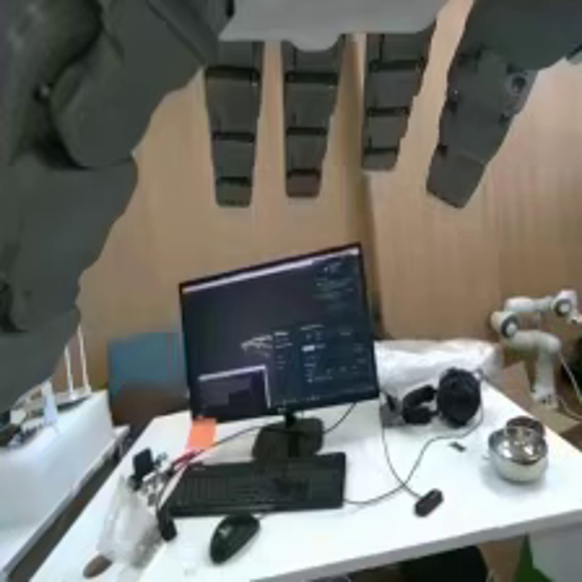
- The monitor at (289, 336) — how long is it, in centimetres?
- 52.9 centimetres
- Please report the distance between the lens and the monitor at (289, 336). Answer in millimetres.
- 1003 millimetres
